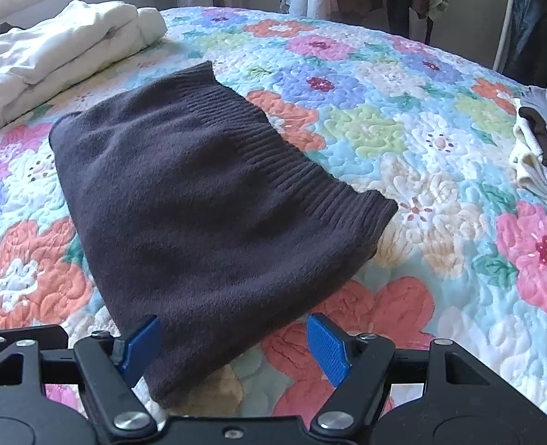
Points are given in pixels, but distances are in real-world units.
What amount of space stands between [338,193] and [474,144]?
31.8cm

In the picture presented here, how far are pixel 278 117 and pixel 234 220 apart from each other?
24.4cm

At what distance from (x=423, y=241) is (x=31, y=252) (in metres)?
0.404

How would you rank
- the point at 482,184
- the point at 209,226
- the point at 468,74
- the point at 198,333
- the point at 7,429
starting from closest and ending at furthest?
1. the point at 7,429
2. the point at 198,333
3. the point at 209,226
4. the point at 482,184
5. the point at 468,74

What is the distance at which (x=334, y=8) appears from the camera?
3.411 ft

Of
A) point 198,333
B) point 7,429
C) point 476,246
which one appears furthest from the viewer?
point 476,246

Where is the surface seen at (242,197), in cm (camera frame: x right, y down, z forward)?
(-2.5, -2.0, 27.8)

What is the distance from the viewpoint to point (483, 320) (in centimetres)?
26.9

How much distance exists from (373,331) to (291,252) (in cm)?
9.4

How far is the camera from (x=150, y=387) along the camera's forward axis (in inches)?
8.14

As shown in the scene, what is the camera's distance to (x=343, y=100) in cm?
51.1

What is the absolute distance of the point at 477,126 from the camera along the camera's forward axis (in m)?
0.501

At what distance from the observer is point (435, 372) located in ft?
0.238

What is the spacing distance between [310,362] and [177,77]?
0.352 metres

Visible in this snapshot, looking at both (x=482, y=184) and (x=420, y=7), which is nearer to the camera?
(x=482, y=184)

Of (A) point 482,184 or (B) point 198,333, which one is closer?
(B) point 198,333

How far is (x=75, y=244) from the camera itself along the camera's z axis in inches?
12.03

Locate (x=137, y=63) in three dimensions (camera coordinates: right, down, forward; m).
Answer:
(-0.276, -0.340, 0.630)

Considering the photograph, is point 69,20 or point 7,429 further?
point 69,20

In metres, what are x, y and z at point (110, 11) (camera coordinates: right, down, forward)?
(-0.319, -0.446, 0.560)

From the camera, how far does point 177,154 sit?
28.6cm

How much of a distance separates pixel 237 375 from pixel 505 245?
1.046ft

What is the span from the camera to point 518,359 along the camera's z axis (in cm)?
24.2
